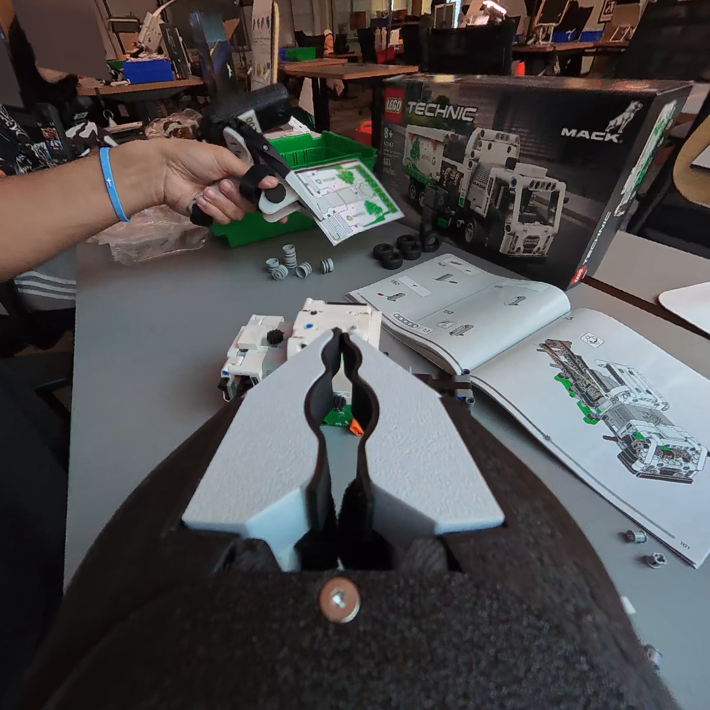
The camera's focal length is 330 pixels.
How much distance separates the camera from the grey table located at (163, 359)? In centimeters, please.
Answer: Roughly 36.0 cm
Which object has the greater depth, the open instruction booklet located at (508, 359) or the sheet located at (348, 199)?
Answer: The sheet
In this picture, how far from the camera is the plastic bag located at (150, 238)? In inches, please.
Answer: Roughly 20.5 in
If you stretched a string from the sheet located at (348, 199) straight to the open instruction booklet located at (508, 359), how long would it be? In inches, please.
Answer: Roughly 11.8 in
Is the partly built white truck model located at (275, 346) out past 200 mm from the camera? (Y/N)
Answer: Y
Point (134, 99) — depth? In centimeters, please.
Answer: Roughly 220.5 cm
